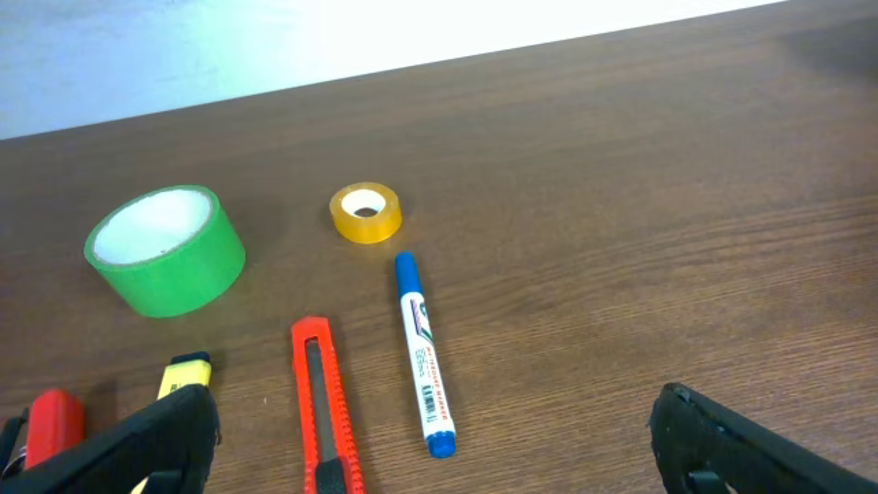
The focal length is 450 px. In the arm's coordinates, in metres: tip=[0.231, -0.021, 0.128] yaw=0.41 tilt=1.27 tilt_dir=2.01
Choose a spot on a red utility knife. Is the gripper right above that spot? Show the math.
Red utility knife: pixel (334, 474)
Spot straight below the gripper: below the picture
Offset right in the picture ≈ -0.061 m
Offset up in the picture ≈ 0.032 m
Picture right, in the arm's axes = (cos(yaw), sin(yaw)) = (cos(0.41), sin(0.41)) = (0.917, 0.399)
Picture up, in the arm's axes = (-sin(yaw), cos(yaw)) = (-0.399, 0.917)
Move = offset right × picture right + offset up × picture up = -0.061 × (0.917, 0.399) + 0.032 × (-0.399, 0.917) = (-0.069, 0.005) m
Target = tip + move = (0.231, -0.021) + (-0.069, 0.005) = (0.162, -0.016) m
Length of the move = √((-0.069)² + 0.005²) = 0.069 m
Lined up (within 0.02 m)? 0.069 ≥ 0.02, so no
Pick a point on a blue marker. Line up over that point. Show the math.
Blue marker: pixel (436, 424)
Spot straight below the gripper: below the picture
Offset right in the picture ≈ -0.012 m
Offset up in the picture ≈ 0.052 m
Picture right, in the arm's axes = (cos(yaw), sin(yaw)) = (cos(0.41), sin(0.41)) = (0.917, 0.399)
Picture up, in the arm's axes = (-sin(yaw), cos(yaw)) = (-0.399, 0.917)
Move = offset right × picture right + offset up × picture up = -0.012 × (0.917, 0.399) + 0.052 × (-0.399, 0.917) = (-0.032, 0.043) m
Target = tip + move = (0.231, -0.021) + (-0.032, 0.043) = (0.199, 0.022) m
Length of the move = √((-0.032)² + 0.043²) = 0.054 m
Lined up already (within 0.02 m)? 0.054 ≥ 0.02, so no
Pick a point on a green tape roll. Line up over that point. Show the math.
Green tape roll: pixel (166, 253)
Spot straight below the gripper: below the picture
Offset right in the picture ≈ -0.182 m
Offset up in the picture ≈ 0.154 m
Picture right, in the arm's axes = (cos(yaw), sin(yaw)) = (cos(0.41), sin(0.41)) = (0.917, 0.399)
Picture up, in the arm's axes = (-sin(yaw), cos(yaw)) = (-0.399, 0.917)
Move = offset right × picture right + offset up × picture up = -0.182 × (0.917, 0.399) + 0.154 × (-0.399, 0.917) = (-0.228, 0.069) m
Target = tip + move = (0.231, -0.021) + (-0.228, 0.069) = (0.003, 0.048) m
Length of the move = √((-0.228)² + 0.069²) = 0.238 m
Lined up already (within 0.02 m)? 0.238 ≥ 0.02, so no
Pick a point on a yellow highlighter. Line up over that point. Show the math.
Yellow highlighter: pixel (187, 371)
Spot straight below the gripper: below the picture
Offset right in the picture ≈ -0.160 m
Offset up in the picture ≈ 0.091 m
Picture right, in the arm's axes = (cos(yaw), sin(yaw)) = (cos(0.41), sin(0.41)) = (0.917, 0.399)
Picture up, in the arm's axes = (-sin(yaw), cos(yaw)) = (-0.399, 0.917)
Move = offset right × picture right + offset up × picture up = -0.160 × (0.917, 0.399) + 0.091 × (-0.399, 0.917) = (-0.183, 0.020) m
Target = tip + move = (0.231, -0.021) + (-0.183, 0.020) = (0.048, -0.001) m
Length of the move = √((-0.183)² + 0.020²) = 0.184 m
Lined up already (within 0.02 m)? 0.184 ≥ 0.02, so no
